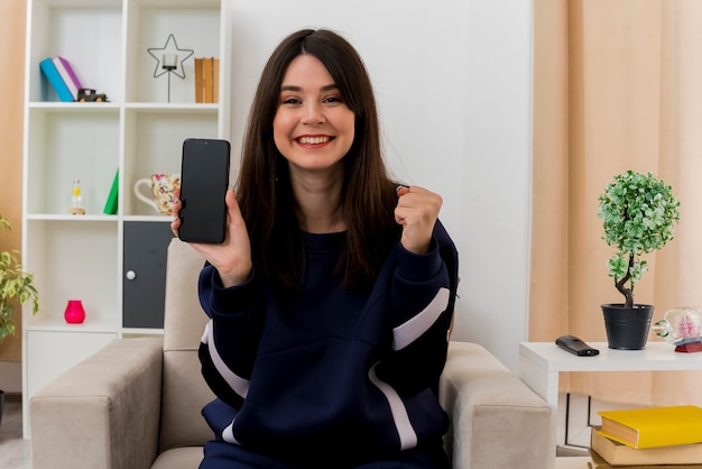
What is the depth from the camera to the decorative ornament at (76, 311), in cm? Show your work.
Edge pixels: (74, 299), (74, 324)
Physical size across the view ≈ 8.6 cm
Size in pixels = 324 - 299 = 25 px
Focal length ≈ 780 px
Distance from the camera = focal length × physical size / size in pixels = 780 × 8.6 / 25 = 268.3 cm
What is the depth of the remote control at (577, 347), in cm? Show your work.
Edge pixels: (558, 337), (597, 355)
Physical size across the view ≈ 8.6 cm
Size in pixels = √((597 - 558)² + (355 - 337)²) = 43 px
Distance from the camera = focal length × physical size / size in pixels = 780 × 8.6 / 43 = 156.0 cm
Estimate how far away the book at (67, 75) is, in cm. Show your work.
Edge pixels: (54, 58), (77, 98)
Physical size across the view ≈ 16.0 cm
Size in pixels = √((77 - 54)² + (98 - 58)²) = 46 px
Distance from the camera = focal length × physical size / size in pixels = 780 × 16.0 / 46 = 271.3 cm
